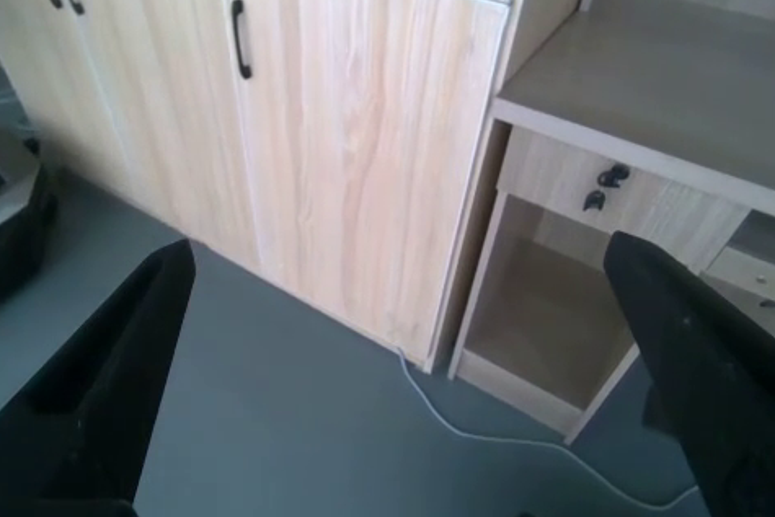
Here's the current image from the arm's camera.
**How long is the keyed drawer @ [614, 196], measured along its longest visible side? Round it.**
It comes to about 27 centimetres.

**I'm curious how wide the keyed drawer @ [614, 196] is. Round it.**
8 centimetres wide.

